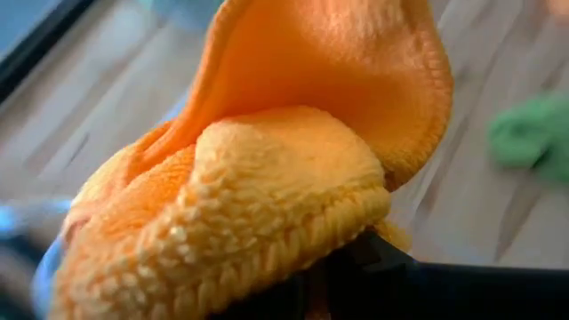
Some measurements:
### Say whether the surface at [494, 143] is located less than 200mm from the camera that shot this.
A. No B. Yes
A.

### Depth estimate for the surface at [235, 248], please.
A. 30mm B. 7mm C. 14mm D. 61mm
D.

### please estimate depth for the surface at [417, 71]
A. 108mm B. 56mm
A.

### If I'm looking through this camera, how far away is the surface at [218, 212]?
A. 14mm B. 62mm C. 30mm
B.

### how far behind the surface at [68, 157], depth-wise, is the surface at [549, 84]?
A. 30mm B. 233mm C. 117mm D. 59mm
D.

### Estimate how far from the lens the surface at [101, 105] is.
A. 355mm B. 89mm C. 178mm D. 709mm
A.

